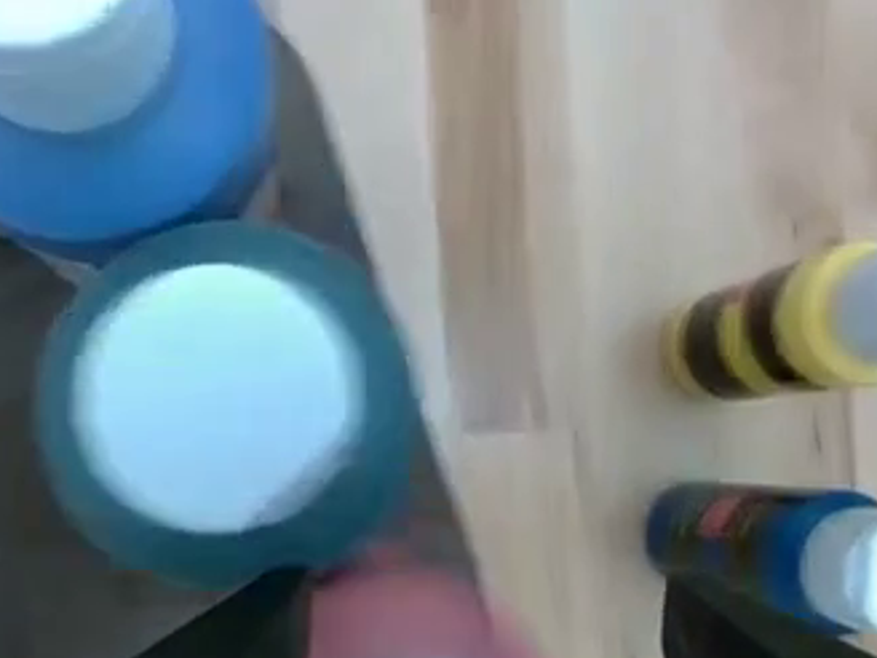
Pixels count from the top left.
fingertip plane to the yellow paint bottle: 0.08 m
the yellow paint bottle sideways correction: right 0.08 m
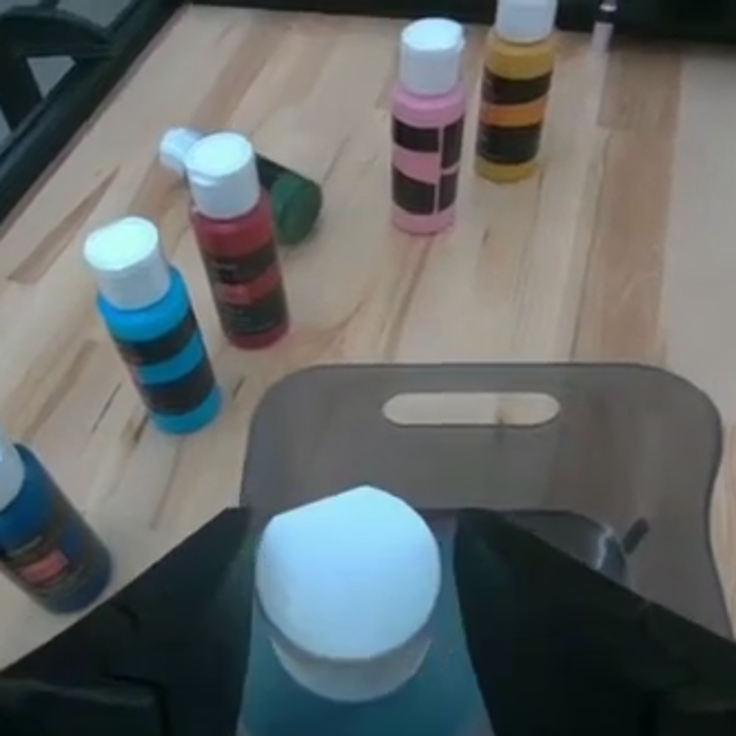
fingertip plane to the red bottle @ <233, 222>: 0.20 m
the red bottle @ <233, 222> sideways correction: left 0.04 m
